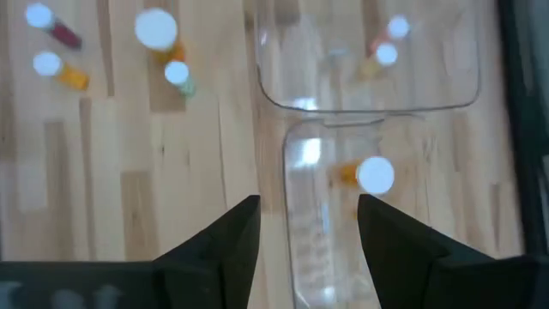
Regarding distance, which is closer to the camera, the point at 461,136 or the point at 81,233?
the point at 81,233

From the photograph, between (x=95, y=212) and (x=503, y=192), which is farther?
(x=503, y=192)

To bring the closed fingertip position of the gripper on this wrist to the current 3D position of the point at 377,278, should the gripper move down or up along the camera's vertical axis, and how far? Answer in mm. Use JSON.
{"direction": "down", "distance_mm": 18}

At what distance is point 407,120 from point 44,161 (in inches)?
19.62

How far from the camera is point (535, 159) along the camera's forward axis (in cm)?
42.6

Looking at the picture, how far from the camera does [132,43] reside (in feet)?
1.205

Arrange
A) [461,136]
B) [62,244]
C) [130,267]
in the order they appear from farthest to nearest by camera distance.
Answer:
[461,136] → [62,244] → [130,267]

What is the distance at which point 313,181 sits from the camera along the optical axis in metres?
0.394

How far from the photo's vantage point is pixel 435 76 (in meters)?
0.426

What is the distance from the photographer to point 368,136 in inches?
16.05

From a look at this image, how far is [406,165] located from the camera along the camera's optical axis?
413mm

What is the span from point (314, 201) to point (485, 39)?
38.0 cm

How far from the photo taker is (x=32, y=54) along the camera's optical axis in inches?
13.77

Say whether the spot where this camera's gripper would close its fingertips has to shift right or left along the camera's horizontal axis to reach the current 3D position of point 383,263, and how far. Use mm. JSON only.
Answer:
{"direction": "right", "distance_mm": 21}

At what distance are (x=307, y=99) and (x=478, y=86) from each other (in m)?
0.279

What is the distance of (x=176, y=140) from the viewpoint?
371 millimetres

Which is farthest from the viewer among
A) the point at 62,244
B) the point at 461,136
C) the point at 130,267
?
the point at 461,136

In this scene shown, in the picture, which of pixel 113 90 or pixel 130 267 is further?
pixel 113 90

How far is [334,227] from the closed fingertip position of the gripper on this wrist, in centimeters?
30.6

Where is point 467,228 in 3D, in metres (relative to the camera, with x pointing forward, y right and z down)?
(0.423, 0.294, 0.111)

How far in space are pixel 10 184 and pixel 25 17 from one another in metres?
0.212

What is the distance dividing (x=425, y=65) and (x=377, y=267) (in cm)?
42.9

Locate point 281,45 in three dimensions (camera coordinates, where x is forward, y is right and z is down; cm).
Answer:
(39.5, 0.8, -15.7)

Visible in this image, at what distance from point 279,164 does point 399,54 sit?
0.248 meters

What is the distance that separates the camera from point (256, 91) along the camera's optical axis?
0.388 m

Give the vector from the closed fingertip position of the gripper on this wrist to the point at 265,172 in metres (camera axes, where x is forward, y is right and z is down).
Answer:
(0.276, -0.025, 0.005)

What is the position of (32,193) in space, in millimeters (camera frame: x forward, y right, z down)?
(344, -305, 47)
